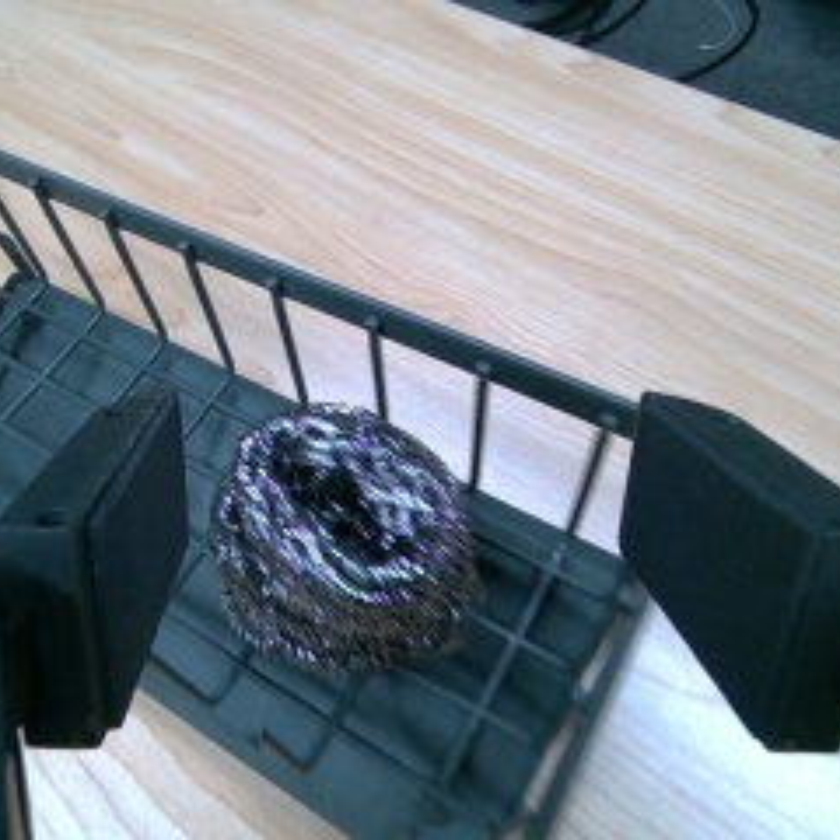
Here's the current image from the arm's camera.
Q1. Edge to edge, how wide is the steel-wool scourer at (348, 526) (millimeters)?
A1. 53

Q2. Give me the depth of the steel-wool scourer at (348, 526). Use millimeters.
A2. 142

